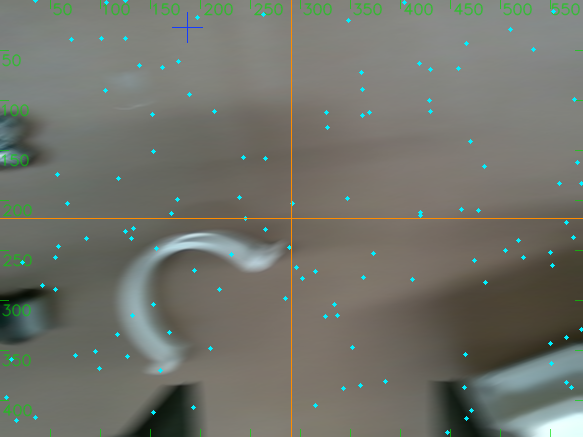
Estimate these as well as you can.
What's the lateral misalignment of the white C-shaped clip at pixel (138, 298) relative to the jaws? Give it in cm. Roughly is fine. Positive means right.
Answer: -20
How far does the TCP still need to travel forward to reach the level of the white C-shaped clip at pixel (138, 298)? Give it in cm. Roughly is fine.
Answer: 26
